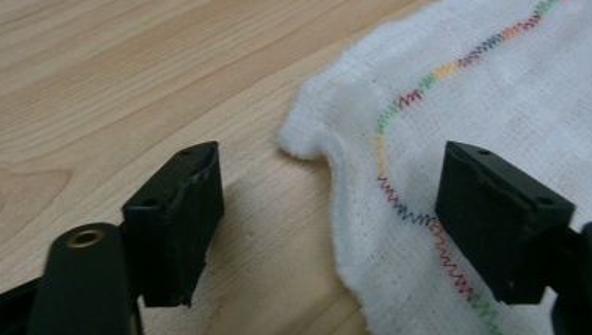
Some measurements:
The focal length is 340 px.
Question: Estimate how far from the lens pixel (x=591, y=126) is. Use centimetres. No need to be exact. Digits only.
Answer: 12

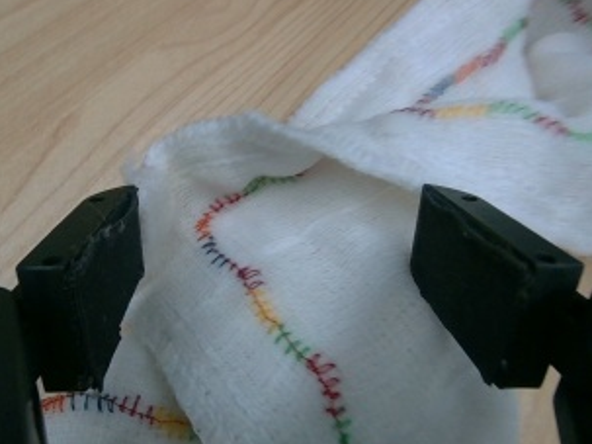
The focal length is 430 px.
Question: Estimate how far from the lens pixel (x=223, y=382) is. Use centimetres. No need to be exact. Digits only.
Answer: 10

